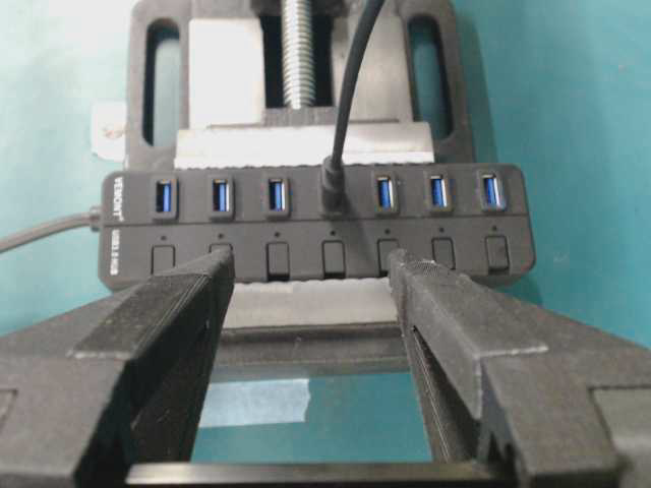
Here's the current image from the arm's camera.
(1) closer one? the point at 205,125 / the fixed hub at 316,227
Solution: The fixed hub at 316,227 sits closer.
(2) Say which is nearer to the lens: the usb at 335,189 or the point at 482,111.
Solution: Looks like the usb at 335,189.
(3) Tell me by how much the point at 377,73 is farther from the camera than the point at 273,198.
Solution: 4.8 cm more distance.
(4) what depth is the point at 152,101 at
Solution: Approximately 31.9 cm.
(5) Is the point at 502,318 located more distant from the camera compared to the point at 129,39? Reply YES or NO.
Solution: NO
